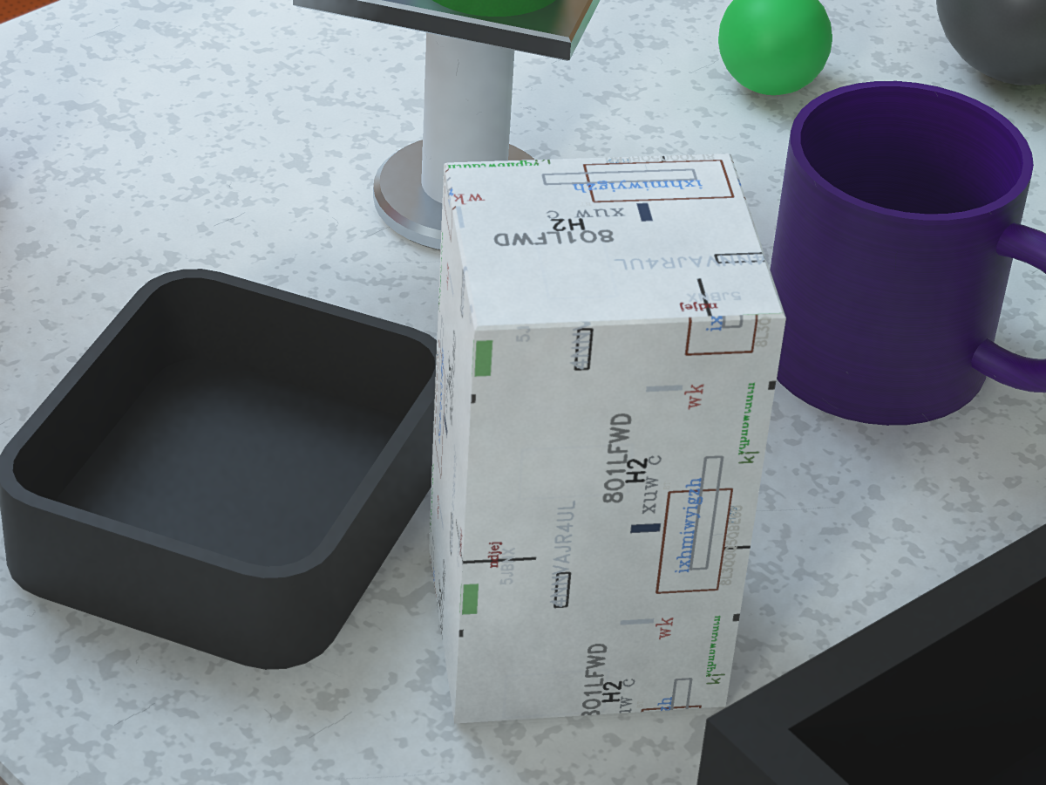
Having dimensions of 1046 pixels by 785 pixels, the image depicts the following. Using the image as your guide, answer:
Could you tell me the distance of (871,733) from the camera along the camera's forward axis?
57.5 centimetres

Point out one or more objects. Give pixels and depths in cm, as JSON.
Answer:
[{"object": "tray", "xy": [223, 467], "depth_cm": 70.9}, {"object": "ball", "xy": [775, 44], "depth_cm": 84.9}]

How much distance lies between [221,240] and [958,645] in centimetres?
31.3

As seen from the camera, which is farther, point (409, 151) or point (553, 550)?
point (409, 151)

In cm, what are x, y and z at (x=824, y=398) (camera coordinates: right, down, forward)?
(9.0, 0.2, 74.4)

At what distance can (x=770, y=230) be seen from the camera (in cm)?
81.5

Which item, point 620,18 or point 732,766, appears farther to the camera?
point 620,18

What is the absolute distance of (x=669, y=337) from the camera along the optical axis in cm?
56.6

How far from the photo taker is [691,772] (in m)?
0.635

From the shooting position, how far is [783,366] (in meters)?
0.751

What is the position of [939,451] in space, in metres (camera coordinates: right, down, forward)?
(0.124, 0.017, 0.735)

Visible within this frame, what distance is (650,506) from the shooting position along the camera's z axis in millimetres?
600

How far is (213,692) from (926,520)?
8.32 inches

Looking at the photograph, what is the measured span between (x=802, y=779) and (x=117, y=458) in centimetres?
25.6

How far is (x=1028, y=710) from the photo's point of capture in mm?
626

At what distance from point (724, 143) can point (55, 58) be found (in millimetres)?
237

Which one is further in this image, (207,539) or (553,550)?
(207,539)

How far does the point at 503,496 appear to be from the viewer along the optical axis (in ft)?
1.942
